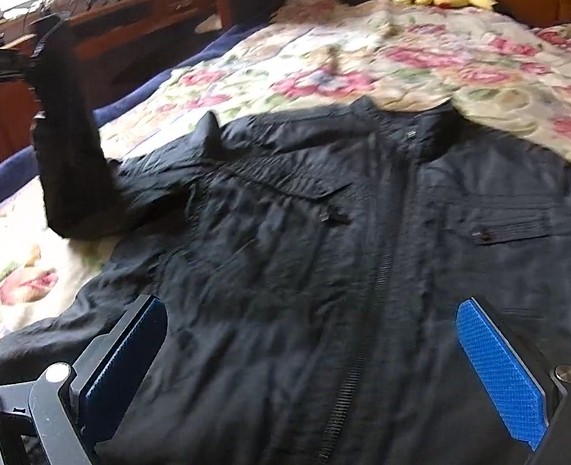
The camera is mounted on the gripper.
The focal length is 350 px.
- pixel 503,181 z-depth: 0.342m
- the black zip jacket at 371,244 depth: 0.310m
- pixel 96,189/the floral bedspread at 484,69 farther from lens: the floral bedspread at 484,69
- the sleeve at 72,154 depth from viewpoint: 0.313m
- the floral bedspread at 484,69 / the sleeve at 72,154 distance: 0.850m
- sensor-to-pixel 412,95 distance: 0.585m
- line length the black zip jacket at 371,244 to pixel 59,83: 0.327m
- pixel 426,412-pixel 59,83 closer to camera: pixel 426,412
